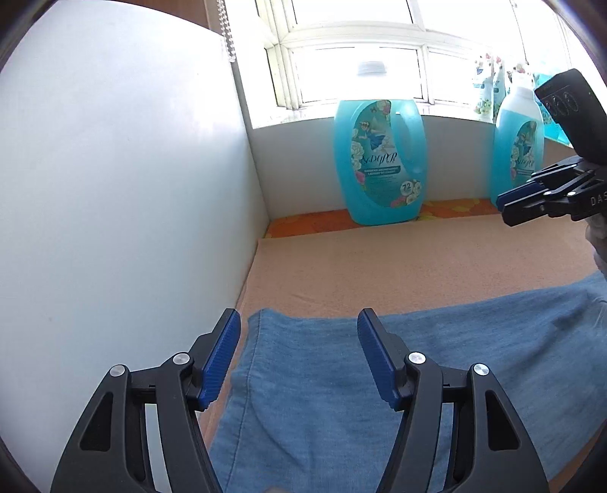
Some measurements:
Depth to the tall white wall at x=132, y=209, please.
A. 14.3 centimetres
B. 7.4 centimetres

A.

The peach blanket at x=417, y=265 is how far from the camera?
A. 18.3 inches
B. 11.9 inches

B.

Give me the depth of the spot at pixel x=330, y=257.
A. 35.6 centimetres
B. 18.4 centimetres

A.

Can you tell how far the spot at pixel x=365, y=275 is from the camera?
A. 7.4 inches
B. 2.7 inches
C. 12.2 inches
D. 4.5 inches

C.

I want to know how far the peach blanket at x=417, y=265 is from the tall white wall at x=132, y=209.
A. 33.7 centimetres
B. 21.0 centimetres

A.

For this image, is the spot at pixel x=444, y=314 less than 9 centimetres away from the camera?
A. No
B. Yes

A.

